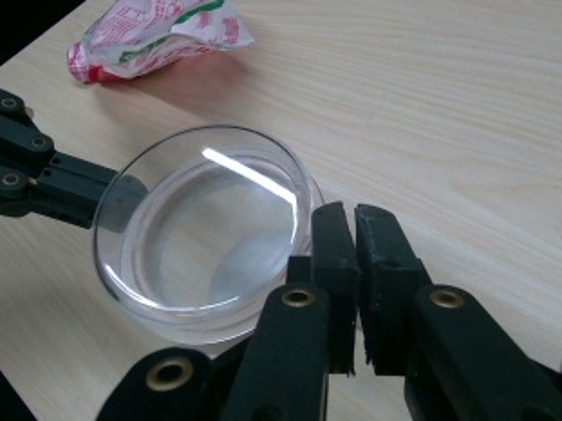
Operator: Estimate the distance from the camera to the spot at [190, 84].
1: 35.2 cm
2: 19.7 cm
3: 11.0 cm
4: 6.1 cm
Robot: 1
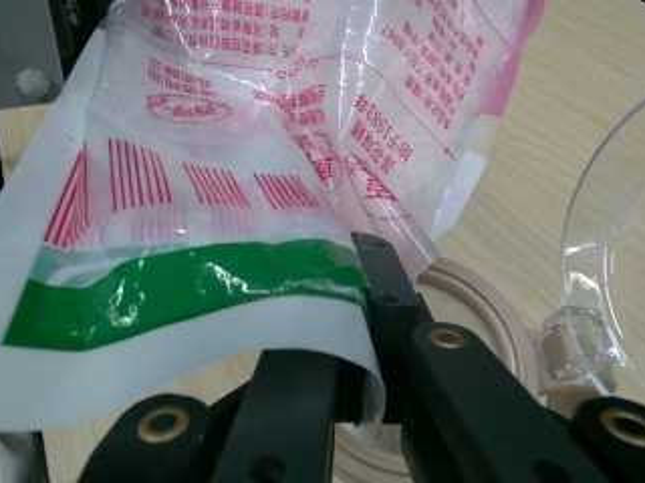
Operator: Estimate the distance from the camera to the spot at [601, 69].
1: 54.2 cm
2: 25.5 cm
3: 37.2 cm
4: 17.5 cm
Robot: 3
